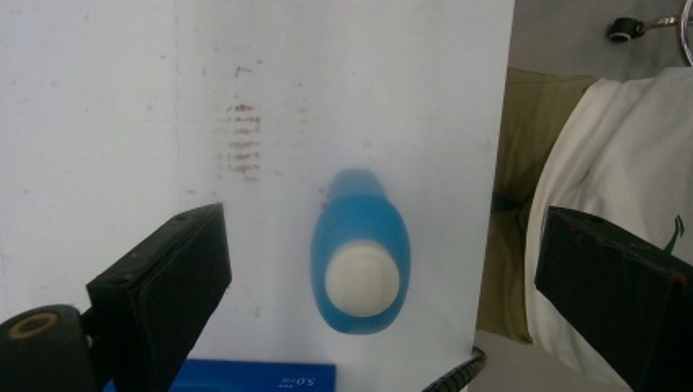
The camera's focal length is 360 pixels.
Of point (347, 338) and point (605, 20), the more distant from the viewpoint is point (605, 20).
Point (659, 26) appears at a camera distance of 896 mm.
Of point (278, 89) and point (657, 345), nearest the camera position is point (657, 345).
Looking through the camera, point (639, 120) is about 370 mm away.
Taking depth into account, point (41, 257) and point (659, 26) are 1318 mm apart.
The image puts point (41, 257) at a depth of 342 mm.
